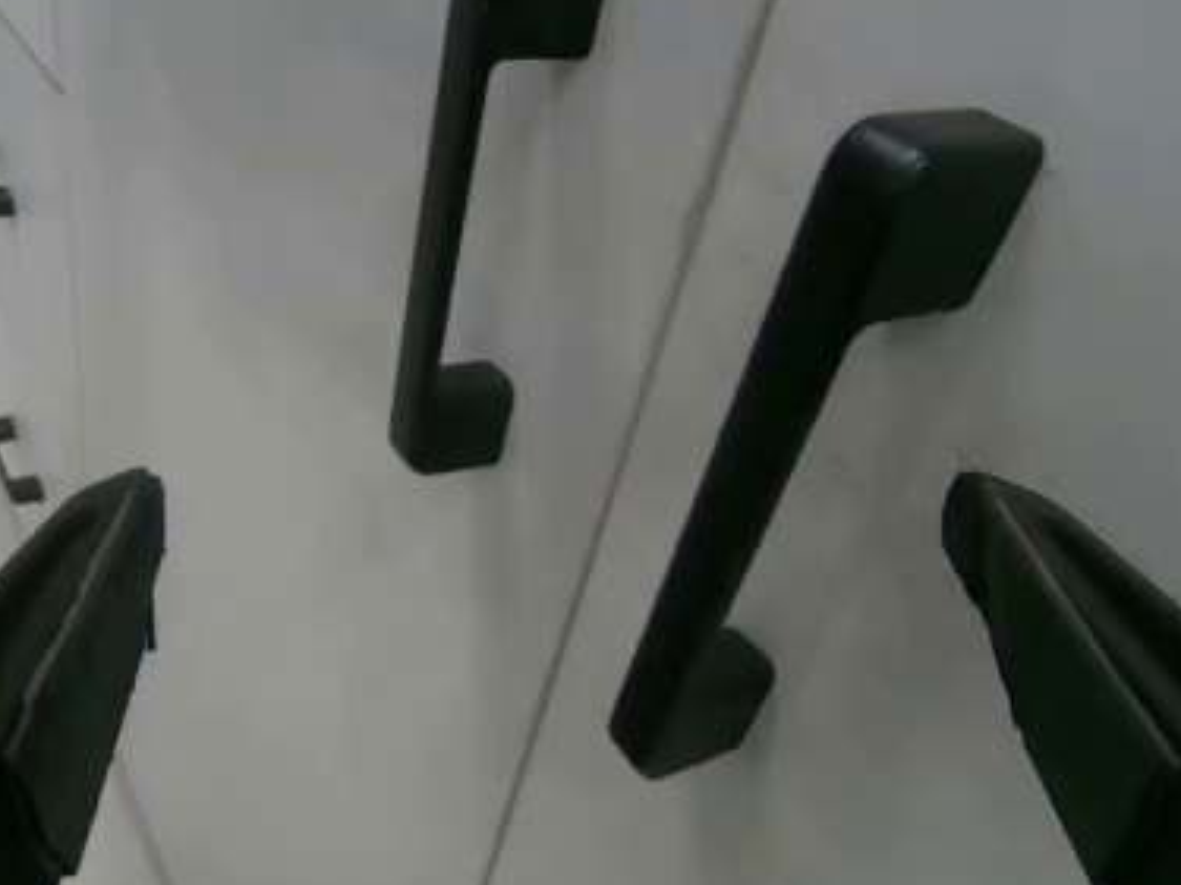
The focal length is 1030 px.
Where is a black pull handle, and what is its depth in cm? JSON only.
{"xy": [924, 177], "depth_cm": 10.9}
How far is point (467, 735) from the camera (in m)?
0.26
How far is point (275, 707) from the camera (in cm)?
38.5
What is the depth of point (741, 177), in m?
0.15
